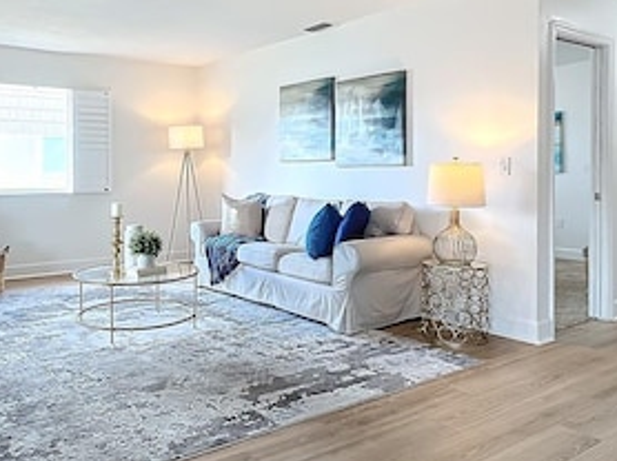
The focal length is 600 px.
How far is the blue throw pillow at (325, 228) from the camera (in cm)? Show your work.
Endpoints: (330, 203), (314, 259)
Actual span ≈ 42.3 cm
Span in pixels = √((330 - 314)² + (259 - 203)²) = 58 px
Distance from the camera = focal length × actual span / span in pixels = 600 × 42.3 / 58 = 437.6 cm
